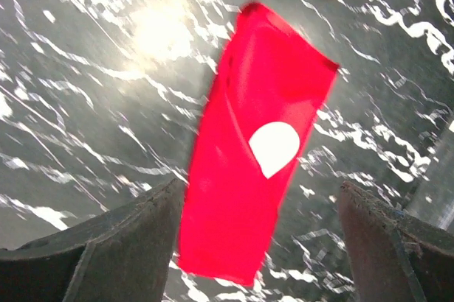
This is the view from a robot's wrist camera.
Sideways distance, fingertips to the red napkin near (272, 83)? Report lengths in cm. Leave out the unit. Count right as positive.
Answer: 1.0
Estimate how much forward motion is left before the fingertips come level with the red napkin near (272, 83). Report lengths in cm. Leave out the unit.
Answer: 14.6
